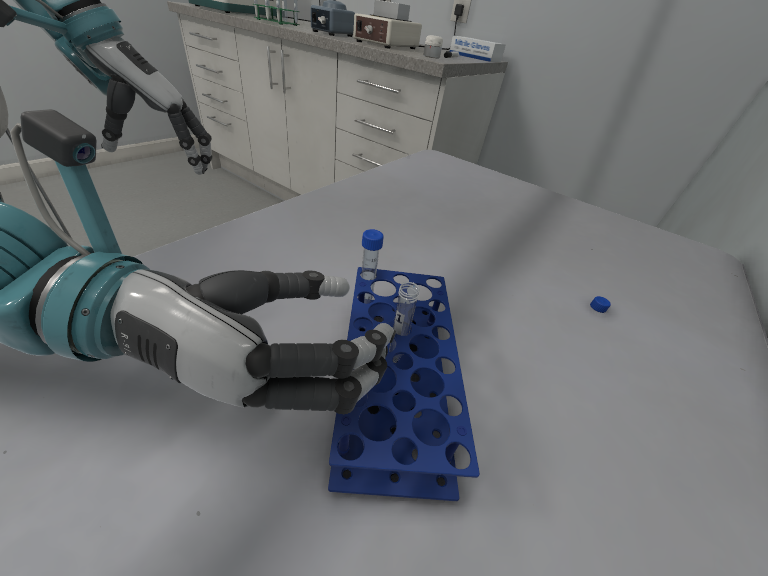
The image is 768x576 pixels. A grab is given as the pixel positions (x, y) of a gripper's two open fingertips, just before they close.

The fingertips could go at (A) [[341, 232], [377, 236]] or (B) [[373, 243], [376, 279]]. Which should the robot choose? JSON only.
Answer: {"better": "B", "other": "misses"}

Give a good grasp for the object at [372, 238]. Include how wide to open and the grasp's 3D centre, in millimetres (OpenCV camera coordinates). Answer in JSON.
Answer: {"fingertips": [[350, 257], [390, 262]], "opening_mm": 41, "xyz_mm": [-14, -29, 334]}

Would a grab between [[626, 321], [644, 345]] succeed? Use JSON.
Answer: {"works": false, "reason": "misses"}

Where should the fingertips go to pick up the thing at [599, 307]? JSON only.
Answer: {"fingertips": [[583, 298], [614, 315]]}

